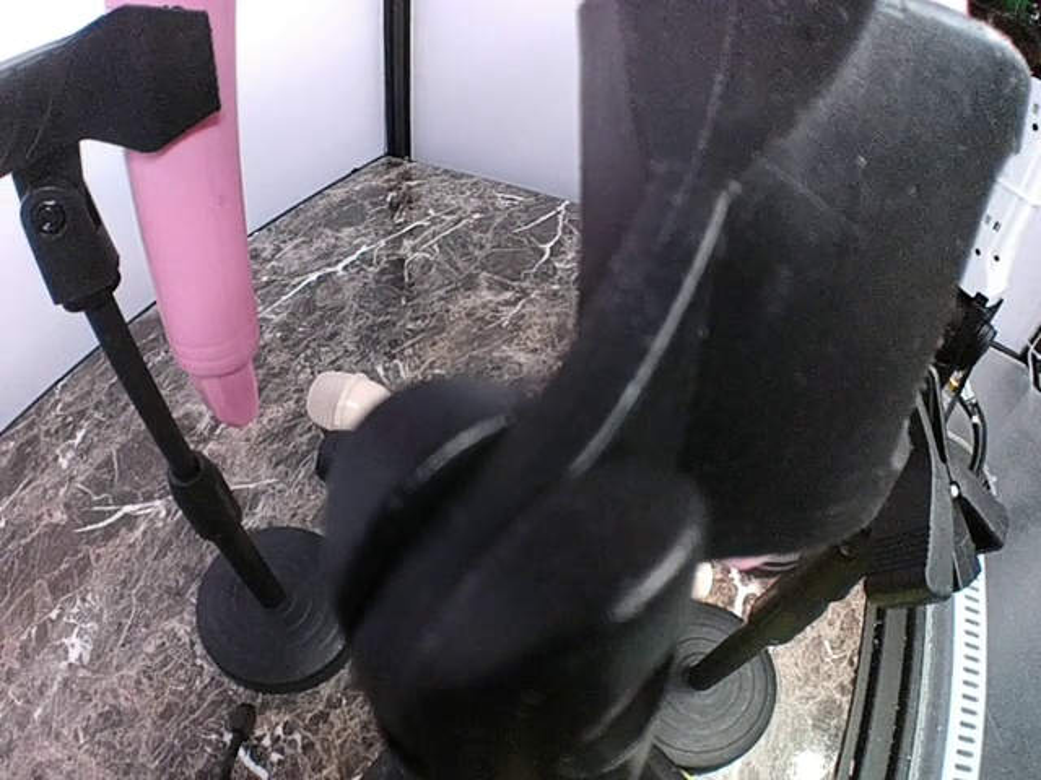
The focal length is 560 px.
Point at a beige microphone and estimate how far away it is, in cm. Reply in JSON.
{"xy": [342, 398], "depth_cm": 37.4}
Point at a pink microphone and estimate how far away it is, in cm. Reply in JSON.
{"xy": [186, 186], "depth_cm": 11.8}
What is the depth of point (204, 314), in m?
0.147
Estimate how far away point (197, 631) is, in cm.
28.0
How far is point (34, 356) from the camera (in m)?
0.412
